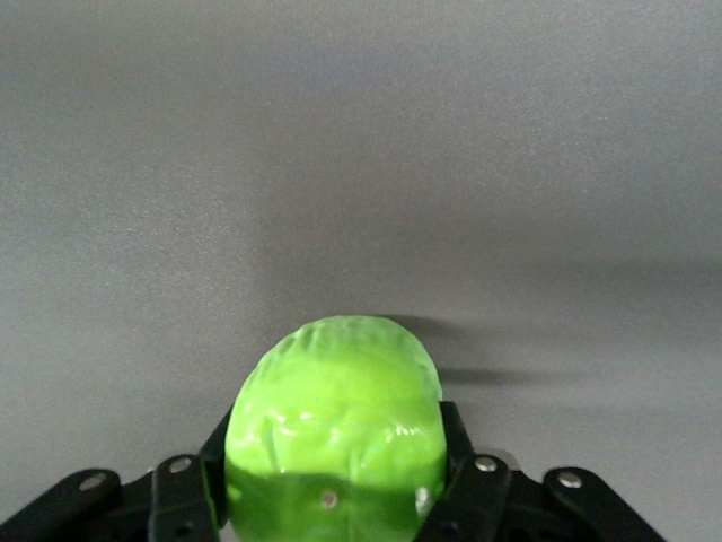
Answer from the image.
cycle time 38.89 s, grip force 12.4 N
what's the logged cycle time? 38.89 s
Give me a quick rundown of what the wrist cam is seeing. A shiny, bumpy bright green object sits at the bottom of the view between two black gripper fingers with visible screws. Behind it is a plain grey surface with some soft shadows. Nothing else is in view.
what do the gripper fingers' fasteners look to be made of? Silvery metal
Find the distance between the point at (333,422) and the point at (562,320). roughly 109 mm
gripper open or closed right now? Partly open, closed around an object
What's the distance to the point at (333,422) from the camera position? roughly 104 mm
